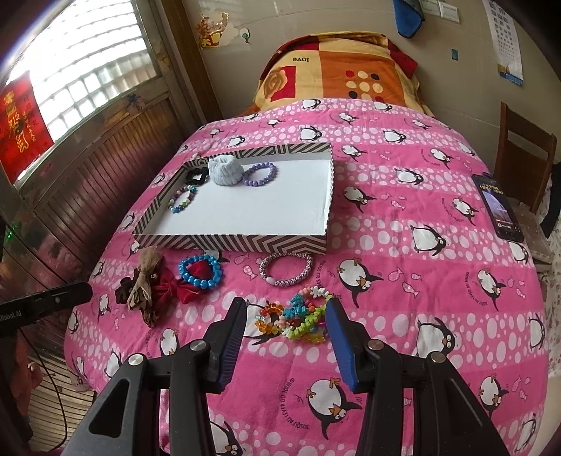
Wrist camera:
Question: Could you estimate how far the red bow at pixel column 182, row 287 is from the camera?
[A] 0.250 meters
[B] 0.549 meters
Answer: [A] 0.250 meters

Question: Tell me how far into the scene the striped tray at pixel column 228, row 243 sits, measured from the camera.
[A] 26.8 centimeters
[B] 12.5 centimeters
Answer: [A] 26.8 centimeters

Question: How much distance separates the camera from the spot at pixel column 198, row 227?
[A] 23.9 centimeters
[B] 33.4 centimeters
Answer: [B] 33.4 centimeters

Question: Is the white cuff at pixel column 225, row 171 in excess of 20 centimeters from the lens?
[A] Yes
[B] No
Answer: [A] Yes

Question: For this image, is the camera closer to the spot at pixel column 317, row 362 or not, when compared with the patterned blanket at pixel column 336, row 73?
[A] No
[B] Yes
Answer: [B] Yes

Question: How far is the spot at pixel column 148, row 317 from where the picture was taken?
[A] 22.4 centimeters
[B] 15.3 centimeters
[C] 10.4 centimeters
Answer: [A] 22.4 centimeters

